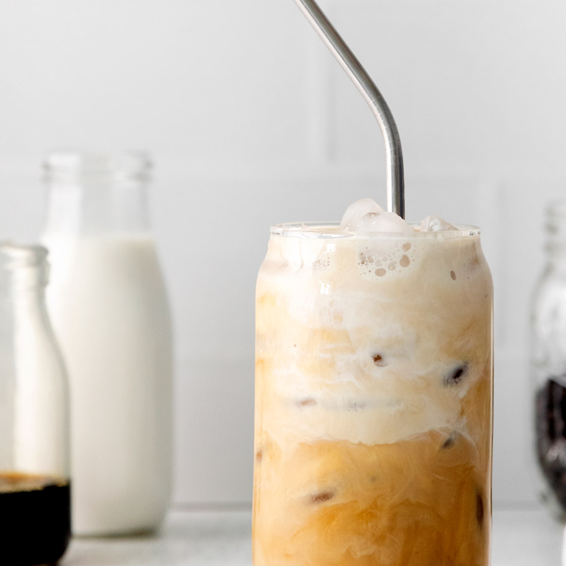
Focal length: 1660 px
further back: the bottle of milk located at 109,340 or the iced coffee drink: the bottle of milk
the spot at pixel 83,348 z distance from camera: 69 cm
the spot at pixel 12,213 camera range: 76 cm
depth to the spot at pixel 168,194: 76 cm
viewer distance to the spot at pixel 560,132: 76 cm
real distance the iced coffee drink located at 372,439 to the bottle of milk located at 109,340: 24 cm
